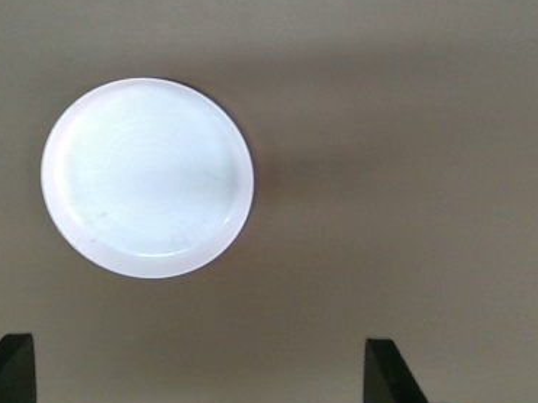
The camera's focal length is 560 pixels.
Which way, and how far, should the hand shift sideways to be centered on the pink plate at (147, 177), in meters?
0.071 meters left
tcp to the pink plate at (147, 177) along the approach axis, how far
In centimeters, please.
roughly 34.6 centimeters
